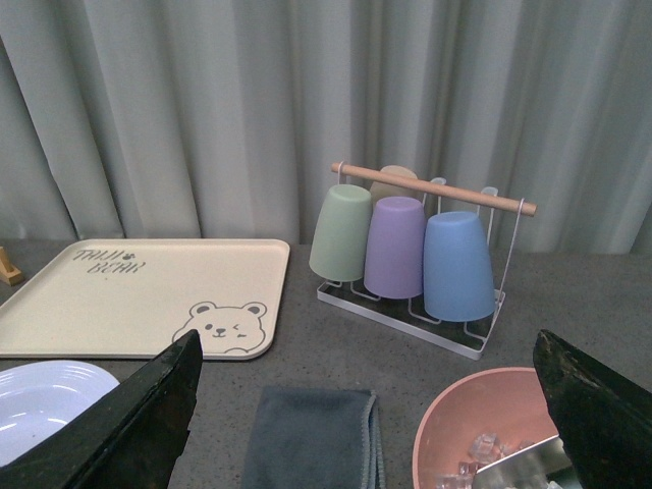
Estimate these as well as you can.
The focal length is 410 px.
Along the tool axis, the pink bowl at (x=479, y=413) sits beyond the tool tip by 0.149m.
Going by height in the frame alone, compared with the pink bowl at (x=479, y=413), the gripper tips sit higher.
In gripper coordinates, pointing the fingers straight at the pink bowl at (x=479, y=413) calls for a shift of 0.120m to the right and 0.218m down.
